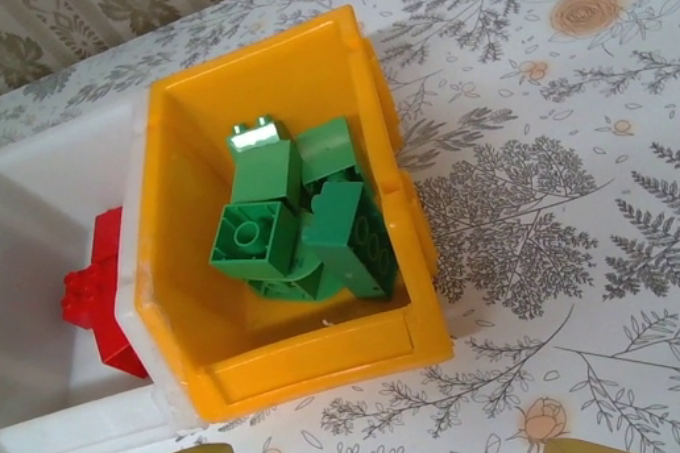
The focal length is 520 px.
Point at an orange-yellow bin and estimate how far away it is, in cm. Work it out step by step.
Pixel: (316, 352)
Edges: (138, 256), (409, 179)
Apparent span = √((409 − 138)² + (256 − 179)²) = 282 px
Physical span ≈ 12.3 cm
Depth = focal length × physical span ÷ apparent span = 520 × 12.3 ÷ 282 = 22.7 cm
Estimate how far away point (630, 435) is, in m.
0.209
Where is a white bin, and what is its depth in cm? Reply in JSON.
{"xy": [44, 381], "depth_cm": 28.9}
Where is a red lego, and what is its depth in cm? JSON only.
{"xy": [87, 306], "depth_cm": 29.6}
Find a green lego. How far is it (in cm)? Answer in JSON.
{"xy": [345, 233], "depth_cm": 21.5}
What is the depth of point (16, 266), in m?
0.298
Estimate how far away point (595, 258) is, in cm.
24.6
